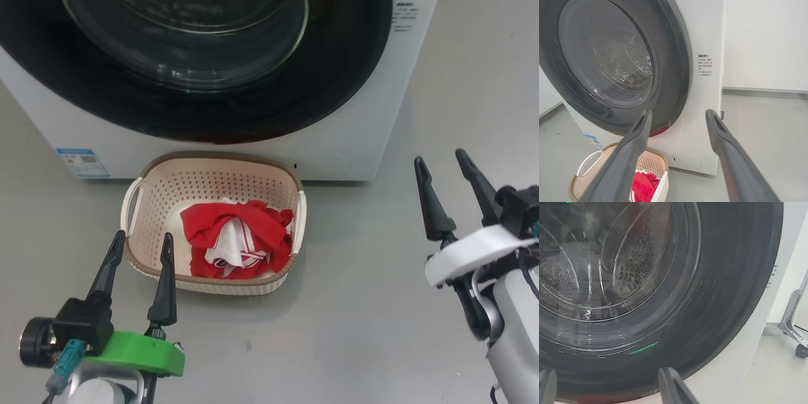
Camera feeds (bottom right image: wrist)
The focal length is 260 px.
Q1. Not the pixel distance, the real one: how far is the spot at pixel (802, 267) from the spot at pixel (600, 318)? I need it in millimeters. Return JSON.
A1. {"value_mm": 1007}

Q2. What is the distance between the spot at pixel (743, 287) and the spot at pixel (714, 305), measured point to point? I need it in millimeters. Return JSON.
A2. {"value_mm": 44}

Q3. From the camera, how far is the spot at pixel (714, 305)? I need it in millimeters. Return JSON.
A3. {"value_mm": 411}

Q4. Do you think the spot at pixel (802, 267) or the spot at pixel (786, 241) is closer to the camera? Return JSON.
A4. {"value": "spot at pixel (786, 241)"}

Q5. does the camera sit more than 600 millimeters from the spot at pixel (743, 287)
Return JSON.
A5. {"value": false}

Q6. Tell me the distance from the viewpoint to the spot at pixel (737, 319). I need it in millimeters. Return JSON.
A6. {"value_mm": 408}

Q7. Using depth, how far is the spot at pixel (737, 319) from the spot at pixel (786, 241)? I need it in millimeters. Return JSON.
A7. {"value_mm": 134}

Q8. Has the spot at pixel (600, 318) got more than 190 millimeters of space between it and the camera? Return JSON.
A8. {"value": true}

